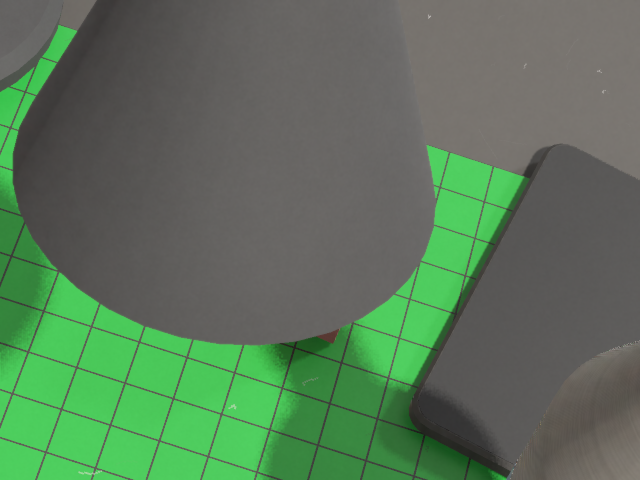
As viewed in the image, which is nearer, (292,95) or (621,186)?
(292,95)

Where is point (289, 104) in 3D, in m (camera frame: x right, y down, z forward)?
(-0.006, -0.028, 0.499)

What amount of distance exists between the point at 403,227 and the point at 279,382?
0.309 m

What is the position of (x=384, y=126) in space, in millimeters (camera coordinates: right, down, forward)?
(14, -24, 519)

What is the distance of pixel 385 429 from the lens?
2.754 ft

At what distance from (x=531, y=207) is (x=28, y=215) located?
382 mm

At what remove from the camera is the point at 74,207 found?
526mm

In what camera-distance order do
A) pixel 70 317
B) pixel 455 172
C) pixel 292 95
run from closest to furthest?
pixel 292 95
pixel 70 317
pixel 455 172

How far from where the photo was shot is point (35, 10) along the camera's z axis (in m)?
0.885

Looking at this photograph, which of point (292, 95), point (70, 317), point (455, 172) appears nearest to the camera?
point (292, 95)

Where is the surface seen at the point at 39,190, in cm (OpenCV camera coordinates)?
(-6.3, -1.1, 53.6)

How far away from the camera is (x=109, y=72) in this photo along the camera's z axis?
51.2 centimetres

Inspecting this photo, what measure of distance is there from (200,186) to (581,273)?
0.394 meters

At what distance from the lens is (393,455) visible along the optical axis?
0.834m

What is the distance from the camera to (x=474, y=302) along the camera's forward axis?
866 millimetres

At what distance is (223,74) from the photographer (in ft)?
1.623

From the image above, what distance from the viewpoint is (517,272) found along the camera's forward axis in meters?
0.877

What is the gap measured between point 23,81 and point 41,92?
343mm

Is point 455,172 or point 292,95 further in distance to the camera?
point 455,172

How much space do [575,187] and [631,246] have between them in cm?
3.1

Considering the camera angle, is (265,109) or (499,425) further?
(499,425)

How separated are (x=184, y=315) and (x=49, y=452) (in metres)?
0.296

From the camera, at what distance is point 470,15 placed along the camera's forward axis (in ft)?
3.126
